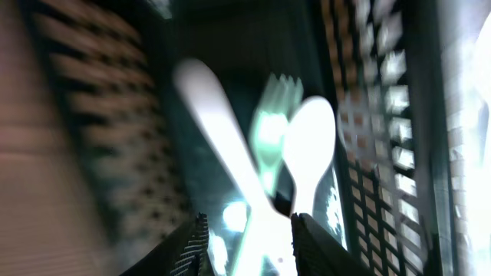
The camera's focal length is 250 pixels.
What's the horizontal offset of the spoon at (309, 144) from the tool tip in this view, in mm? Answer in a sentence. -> Compared with the fingertips, the spoon at (309, 144) sits off to the side by 41 mm to the right.
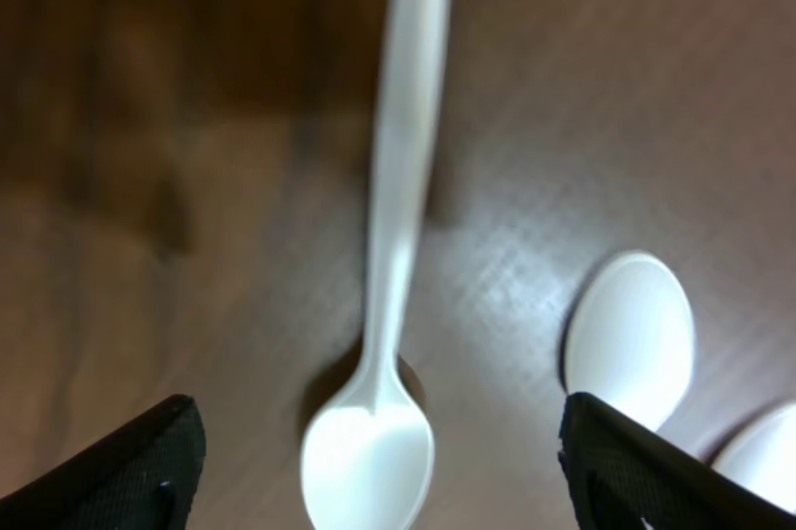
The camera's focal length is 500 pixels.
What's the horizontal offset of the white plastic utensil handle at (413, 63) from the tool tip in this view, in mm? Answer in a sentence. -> Compared with the fingertips, the white plastic utensil handle sits off to the side by 8 mm to the right.
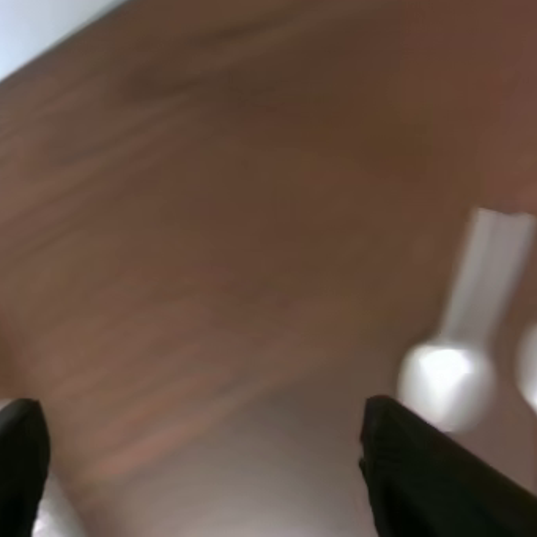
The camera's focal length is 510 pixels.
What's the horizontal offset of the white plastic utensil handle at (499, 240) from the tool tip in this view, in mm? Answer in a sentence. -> Compared with the fingertips, the white plastic utensil handle at (499, 240) sits off to the side by 223 mm to the right.
